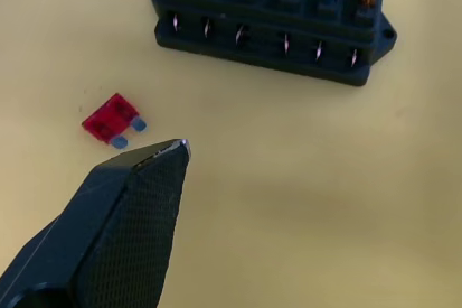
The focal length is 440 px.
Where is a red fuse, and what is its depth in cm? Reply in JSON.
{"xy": [115, 115], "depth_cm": 17.6}
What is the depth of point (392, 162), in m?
0.175
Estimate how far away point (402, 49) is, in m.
0.206
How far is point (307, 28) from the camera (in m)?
0.177
